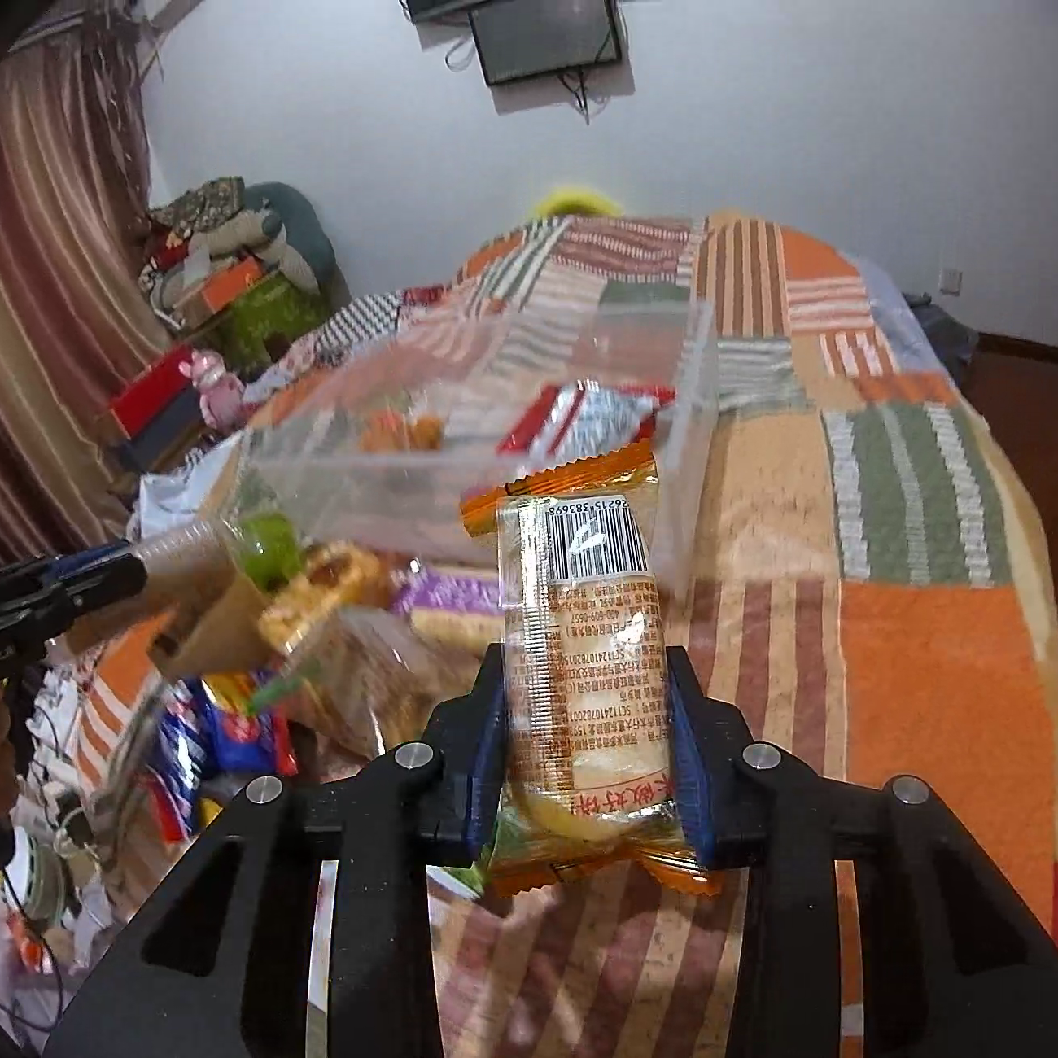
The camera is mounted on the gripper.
### Planning a pinch grasp on the barcode at [594, 538]: how wide is it?
2.0 centimetres

### Please give distance of the barcode at [594, 538] from the patchwork bedspread at [870, 604].
A: 7.2 centimetres B: 15.7 centimetres
B

